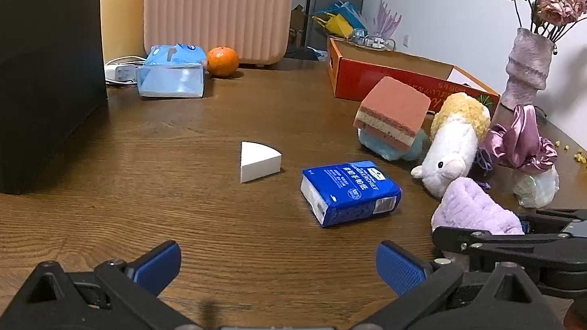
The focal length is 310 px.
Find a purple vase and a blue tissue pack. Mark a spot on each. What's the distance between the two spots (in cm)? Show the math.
Purple vase: at (528, 67), depth ~ 59.0 cm
Blue tissue pack: at (346, 191), depth ~ 24.5 cm
Difference across the image ~ 68.2 cm
Depth difference = 59.0 - 24.5 = 34.5 cm
Straight-line distance = sqrt(difference across the image**2 + depth difference**2) = sqrt(68.2**2 + 34.5**2) = 76.4 cm
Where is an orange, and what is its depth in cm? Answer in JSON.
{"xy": [222, 58], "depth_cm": 52.7}
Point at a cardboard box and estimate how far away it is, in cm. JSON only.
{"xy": [357, 69], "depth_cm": 47.7}
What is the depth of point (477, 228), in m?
0.185
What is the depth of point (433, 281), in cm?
7.9
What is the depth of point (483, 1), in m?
1.030
